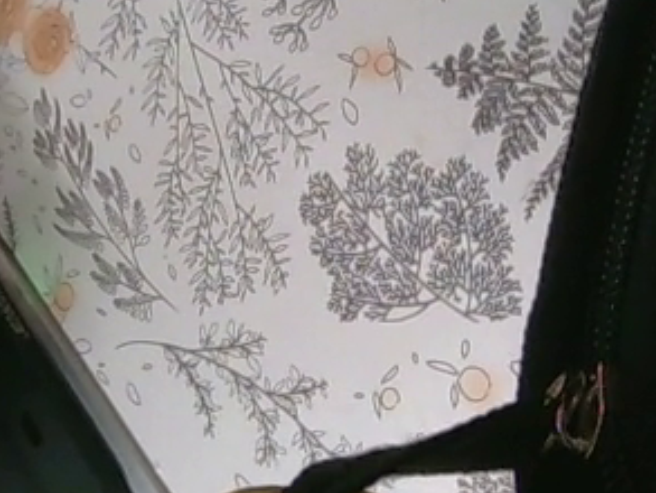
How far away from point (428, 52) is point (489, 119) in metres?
0.028

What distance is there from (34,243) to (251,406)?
0.121 metres

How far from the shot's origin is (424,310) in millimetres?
245

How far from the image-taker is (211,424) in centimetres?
28.2

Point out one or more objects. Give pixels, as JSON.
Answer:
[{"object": "metal zipper ring", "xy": [578, 408]}, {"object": "thin black strap", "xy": [422, 451]}]

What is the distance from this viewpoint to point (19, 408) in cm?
31.9

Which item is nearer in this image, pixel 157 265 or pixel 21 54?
pixel 157 265

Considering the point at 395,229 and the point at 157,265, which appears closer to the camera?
the point at 395,229

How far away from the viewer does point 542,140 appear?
23.2cm

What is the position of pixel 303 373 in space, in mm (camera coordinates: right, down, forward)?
(-8, 38, 265)

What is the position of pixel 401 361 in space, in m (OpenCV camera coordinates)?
(0.020, 0.032, 0.248)

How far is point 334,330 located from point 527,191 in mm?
70

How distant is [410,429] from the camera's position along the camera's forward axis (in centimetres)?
24.5

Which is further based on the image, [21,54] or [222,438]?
[21,54]

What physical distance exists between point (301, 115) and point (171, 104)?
5.7 cm

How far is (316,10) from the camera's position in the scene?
27.4 centimetres

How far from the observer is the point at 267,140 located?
0.918 ft

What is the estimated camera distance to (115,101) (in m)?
0.319
